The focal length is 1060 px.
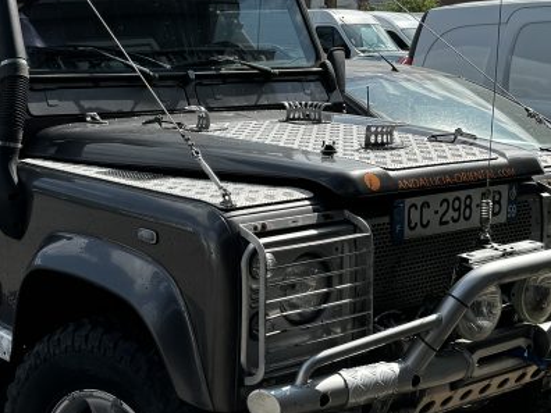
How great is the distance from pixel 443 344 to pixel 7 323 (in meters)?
1.72

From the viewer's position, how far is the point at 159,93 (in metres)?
4.38

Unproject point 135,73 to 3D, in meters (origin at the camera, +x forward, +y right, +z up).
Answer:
(4.30, -0.57, 0.55)

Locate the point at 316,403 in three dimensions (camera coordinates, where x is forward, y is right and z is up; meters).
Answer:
(2.89, 0.11, -0.53)

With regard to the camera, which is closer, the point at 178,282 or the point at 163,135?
the point at 178,282

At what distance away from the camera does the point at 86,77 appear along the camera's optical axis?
4.17 meters

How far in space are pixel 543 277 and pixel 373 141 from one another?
746 mm

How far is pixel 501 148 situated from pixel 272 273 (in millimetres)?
1461

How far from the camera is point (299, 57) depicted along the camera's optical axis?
5057mm

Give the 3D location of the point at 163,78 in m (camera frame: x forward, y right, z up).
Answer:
(4.40, -0.47, 0.54)

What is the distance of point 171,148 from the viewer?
3674 mm

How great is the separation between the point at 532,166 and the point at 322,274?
1129mm

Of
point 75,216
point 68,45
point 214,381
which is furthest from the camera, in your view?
point 68,45

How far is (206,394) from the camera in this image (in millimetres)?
2964

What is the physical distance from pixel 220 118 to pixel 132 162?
2.59 feet

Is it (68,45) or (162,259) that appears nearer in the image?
(162,259)

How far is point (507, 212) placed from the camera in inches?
151

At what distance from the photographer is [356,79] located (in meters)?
7.45

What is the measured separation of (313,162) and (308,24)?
194 centimetres

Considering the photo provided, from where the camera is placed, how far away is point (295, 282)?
3065mm

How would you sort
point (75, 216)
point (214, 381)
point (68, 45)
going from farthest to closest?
1. point (68, 45)
2. point (75, 216)
3. point (214, 381)

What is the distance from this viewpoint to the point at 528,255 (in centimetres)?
340
